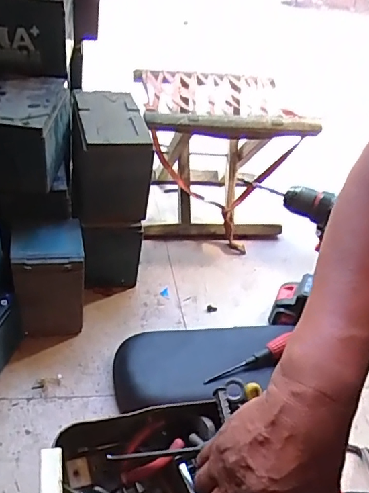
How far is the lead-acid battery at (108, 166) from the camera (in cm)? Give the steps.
Opposite edges: (110, 91), (110, 225)
Physical size ≈ 21.1 cm
Size in pixels = 225 - 91 = 134 px
Focal length ≈ 480 px
Distance = focal length * physical size / size in pixels = 480 * 21.1 / 134 = 75.6 cm
